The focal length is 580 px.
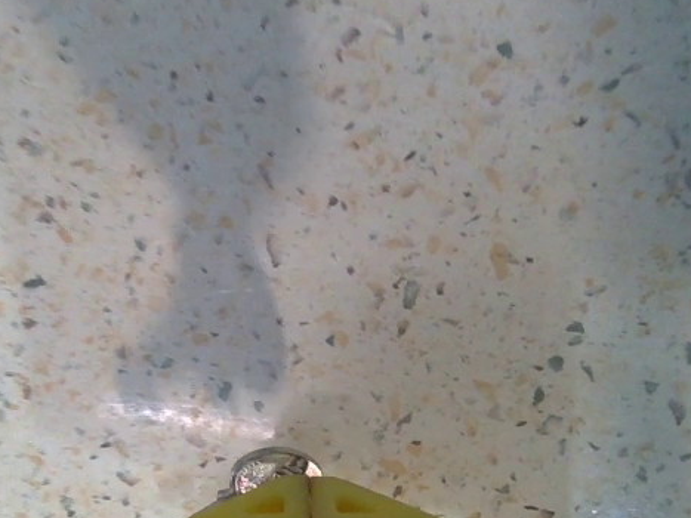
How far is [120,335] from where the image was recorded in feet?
0.382

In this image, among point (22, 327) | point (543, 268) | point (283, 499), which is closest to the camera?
point (283, 499)

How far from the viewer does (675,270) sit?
9.7 centimetres

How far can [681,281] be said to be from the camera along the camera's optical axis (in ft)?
0.317

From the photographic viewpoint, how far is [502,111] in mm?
100

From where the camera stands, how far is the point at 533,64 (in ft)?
0.322

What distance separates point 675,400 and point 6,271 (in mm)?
132

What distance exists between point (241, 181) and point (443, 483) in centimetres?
6.8

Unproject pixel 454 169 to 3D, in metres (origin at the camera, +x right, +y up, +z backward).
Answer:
(0.019, 0.015, -0.102)

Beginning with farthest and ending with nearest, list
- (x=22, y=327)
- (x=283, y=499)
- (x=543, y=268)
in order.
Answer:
(x=22, y=327), (x=543, y=268), (x=283, y=499)

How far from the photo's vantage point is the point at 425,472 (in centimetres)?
10.7

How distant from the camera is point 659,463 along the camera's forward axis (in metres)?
0.099

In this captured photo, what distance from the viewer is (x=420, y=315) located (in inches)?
4.12

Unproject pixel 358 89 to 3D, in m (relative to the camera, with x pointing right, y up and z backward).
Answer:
(0.002, 0.030, -0.104)

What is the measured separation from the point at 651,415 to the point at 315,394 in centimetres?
5.8

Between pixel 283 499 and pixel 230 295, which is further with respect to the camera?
pixel 230 295

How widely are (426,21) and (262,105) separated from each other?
3.2 centimetres

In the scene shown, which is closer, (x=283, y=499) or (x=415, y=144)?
(x=283, y=499)

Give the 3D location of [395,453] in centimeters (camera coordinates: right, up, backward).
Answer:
(0.9, -3.6, -10.7)

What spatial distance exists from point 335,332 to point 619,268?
0.049 m

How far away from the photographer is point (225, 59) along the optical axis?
108mm

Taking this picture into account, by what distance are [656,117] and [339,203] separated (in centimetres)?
5.2
